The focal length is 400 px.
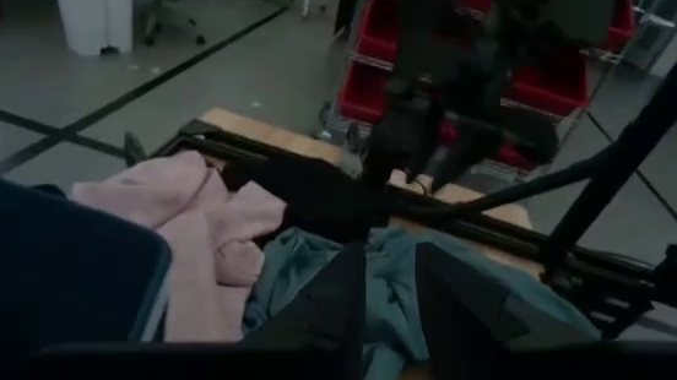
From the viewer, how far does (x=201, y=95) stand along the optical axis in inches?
103.69

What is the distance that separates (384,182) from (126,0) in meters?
2.723

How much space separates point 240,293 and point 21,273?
0.670 feet

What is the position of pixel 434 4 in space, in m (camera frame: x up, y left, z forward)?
(0.277, -0.144, 0.584)

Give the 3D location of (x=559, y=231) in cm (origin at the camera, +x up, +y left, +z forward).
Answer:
(-7.7, -41.4, 71.9)

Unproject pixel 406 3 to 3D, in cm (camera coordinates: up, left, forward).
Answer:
(28.3, -10.4, 59.5)

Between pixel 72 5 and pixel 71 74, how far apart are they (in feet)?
1.424

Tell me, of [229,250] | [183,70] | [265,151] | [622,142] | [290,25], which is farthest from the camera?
[290,25]

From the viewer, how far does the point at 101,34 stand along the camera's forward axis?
2695 millimetres

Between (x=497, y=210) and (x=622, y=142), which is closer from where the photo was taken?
(x=622, y=142)

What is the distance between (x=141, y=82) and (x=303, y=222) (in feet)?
7.967

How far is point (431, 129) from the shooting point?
1.324 feet

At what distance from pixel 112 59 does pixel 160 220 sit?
2.725 m

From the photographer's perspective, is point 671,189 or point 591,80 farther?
point 671,189

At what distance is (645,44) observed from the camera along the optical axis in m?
4.740

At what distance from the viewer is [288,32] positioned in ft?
13.865

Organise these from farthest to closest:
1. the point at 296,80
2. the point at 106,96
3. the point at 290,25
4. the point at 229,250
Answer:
the point at 290,25 > the point at 296,80 > the point at 106,96 > the point at 229,250

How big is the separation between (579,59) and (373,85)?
42.17 inches

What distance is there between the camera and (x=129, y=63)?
2745 mm

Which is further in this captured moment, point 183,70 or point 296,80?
point 296,80

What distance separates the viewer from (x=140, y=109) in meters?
2.308

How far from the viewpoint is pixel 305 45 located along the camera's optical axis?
4.026 metres

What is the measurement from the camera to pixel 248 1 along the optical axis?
15.814ft
